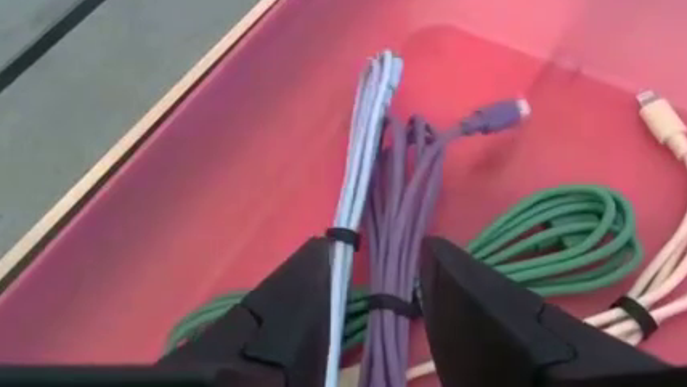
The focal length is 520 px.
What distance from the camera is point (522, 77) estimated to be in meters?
0.216

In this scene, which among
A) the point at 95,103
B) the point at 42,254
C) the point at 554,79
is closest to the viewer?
the point at 42,254

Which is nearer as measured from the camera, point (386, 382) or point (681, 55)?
point (386, 382)

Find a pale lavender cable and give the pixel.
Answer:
(360, 153)

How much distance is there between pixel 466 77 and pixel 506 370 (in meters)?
0.172

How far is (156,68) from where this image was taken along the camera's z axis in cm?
137.9

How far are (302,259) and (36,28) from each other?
5.808 feet

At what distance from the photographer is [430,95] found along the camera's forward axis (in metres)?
0.219

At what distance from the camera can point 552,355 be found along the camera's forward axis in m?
0.062

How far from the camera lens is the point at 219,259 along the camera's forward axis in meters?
0.196

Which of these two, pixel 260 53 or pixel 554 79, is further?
pixel 554 79

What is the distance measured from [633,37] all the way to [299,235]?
0.143 meters

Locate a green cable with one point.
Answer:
(569, 224)

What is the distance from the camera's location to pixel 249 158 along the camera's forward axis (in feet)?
0.675

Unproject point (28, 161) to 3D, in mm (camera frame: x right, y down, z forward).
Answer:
(-798, -81, 1285)

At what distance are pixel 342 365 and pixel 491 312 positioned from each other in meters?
0.103

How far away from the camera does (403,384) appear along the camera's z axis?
15.3 cm

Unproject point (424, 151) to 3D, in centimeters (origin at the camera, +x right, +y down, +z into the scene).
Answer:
(2.8, -1.5, 18.5)

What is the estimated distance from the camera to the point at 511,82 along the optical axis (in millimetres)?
216

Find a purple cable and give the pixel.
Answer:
(400, 224)
